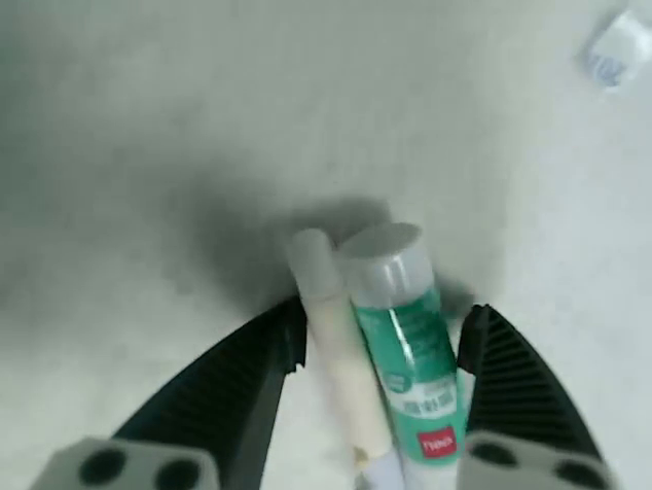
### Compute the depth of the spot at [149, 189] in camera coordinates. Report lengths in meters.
~0.113 meters.

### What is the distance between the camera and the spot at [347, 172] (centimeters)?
~11.5 centimeters.

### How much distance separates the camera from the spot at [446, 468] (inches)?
~5.3 inches.

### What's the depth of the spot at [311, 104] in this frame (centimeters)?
~10.9 centimeters.

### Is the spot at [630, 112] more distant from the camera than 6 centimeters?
Yes.

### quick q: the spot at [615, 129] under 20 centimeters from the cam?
Yes.

